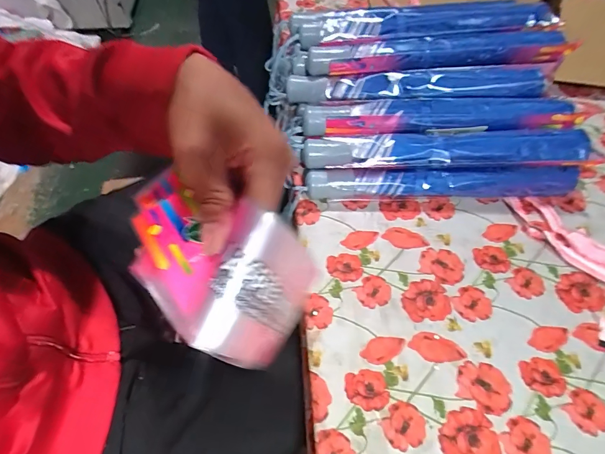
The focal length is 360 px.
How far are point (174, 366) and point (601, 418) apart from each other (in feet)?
1.38

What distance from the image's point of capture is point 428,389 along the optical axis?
1.135 ft

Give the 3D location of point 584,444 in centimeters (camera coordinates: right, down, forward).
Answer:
(25.0, 19.3, 32.0)

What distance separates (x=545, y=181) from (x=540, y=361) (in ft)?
0.73

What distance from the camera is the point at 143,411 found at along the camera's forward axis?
359 millimetres

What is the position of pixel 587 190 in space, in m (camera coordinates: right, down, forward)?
(0.377, -0.048, 0.476)

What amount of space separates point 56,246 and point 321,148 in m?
0.33

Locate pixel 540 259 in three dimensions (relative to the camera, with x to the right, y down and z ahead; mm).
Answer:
(277, 38, 420)

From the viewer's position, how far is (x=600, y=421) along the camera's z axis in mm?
330

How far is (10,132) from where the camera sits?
31.2cm

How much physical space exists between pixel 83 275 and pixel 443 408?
39.9 cm

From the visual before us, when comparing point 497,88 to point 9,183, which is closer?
point 497,88

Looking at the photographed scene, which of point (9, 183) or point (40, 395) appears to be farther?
point (9, 183)

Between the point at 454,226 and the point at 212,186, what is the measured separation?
335 mm

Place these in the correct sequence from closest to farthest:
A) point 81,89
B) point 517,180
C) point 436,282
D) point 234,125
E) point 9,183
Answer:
point 234,125, point 81,89, point 436,282, point 517,180, point 9,183

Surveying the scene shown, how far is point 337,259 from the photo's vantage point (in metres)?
0.42

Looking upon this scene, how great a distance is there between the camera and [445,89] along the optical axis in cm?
47.8

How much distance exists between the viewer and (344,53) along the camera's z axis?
1.580 ft

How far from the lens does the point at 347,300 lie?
0.40 m

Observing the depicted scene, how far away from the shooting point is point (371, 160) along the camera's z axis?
43.8 cm

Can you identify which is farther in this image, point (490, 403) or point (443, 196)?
point (443, 196)

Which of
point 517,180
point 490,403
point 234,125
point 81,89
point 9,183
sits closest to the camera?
point 234,125

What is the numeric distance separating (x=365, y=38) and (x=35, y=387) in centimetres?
52.2
